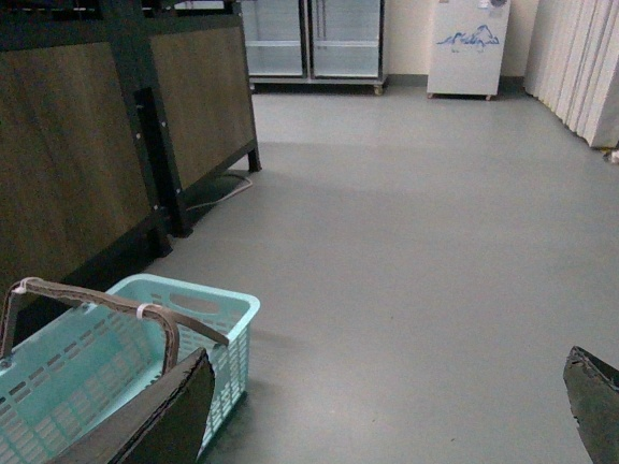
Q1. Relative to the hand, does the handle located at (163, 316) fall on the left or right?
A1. Left, I think.

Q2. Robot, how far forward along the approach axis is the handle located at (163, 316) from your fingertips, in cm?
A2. About 30.2 centimeters.

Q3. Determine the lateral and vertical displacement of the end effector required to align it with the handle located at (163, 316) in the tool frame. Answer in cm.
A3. It's 20.8 centimeters to the left and 21.7 centimeters down.

